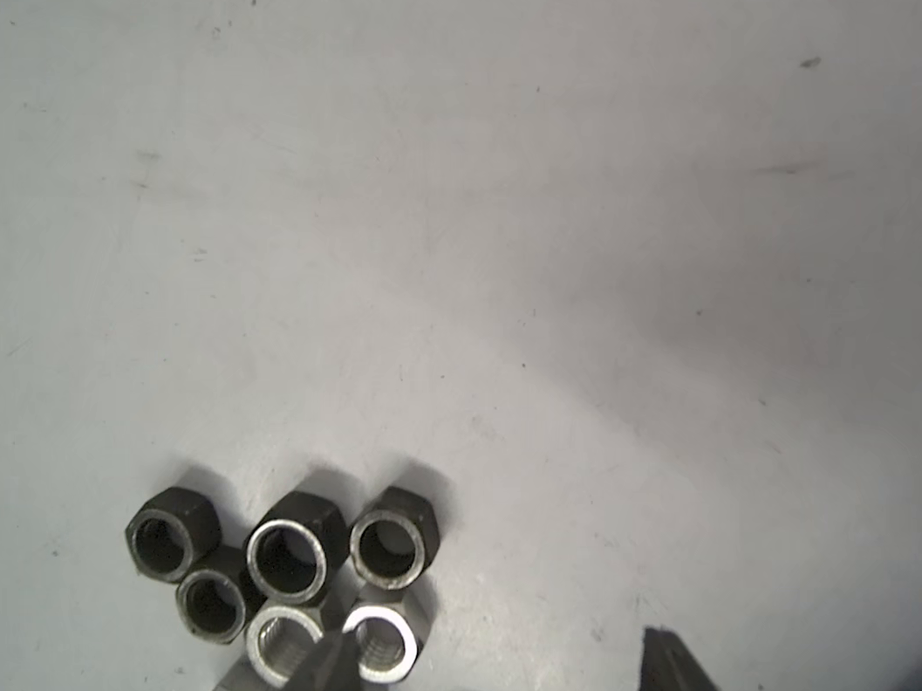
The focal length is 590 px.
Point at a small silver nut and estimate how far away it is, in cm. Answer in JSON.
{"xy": [390, 619], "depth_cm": 15.3}
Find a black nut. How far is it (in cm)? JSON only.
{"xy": [174, 523], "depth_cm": 15.6}
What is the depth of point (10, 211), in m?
0.164
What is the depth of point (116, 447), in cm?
16.9
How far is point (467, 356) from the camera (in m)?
0.151
